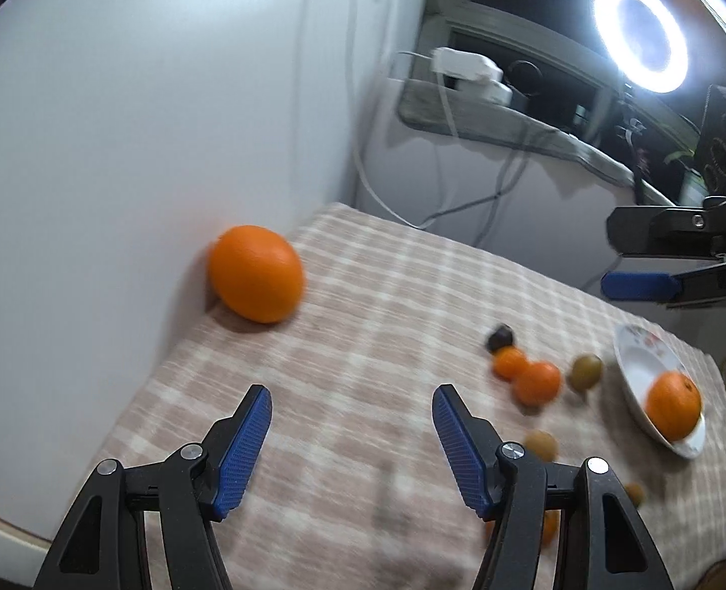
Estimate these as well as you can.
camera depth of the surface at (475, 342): 248mm
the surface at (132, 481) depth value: 54mm
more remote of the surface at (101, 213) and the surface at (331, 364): The surface at (331, 364)
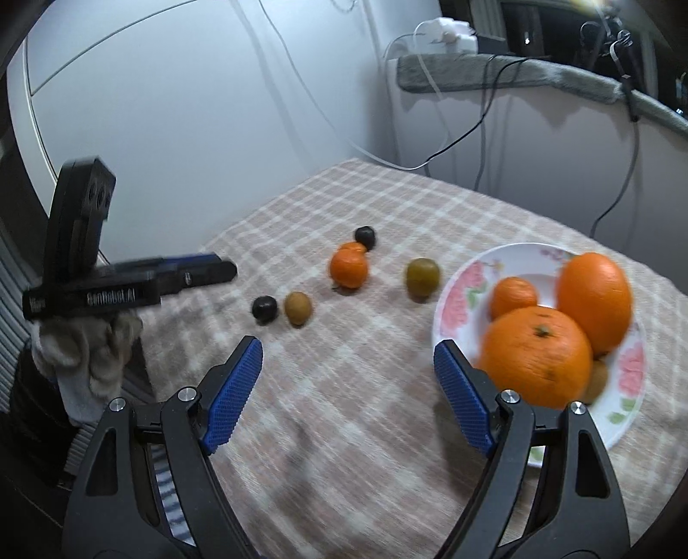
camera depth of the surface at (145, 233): 314mm
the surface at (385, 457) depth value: 132mm
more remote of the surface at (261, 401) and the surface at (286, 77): The surface at (286, 77)
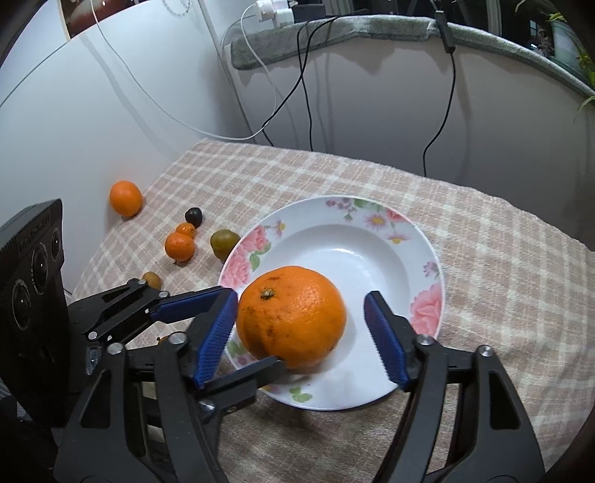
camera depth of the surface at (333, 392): 122mm
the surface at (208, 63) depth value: 400mm
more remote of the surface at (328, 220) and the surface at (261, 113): The surface at (261, 113)
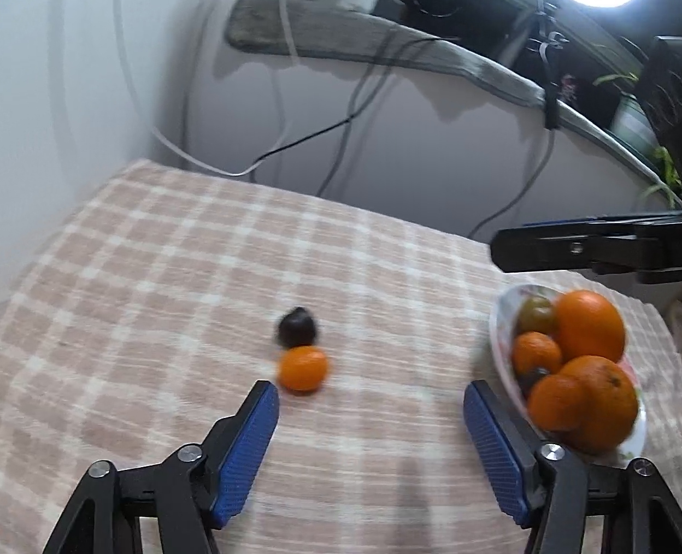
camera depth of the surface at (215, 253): 238mm
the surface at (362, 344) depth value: 214mm
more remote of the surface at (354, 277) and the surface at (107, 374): The surface at (354, 277)
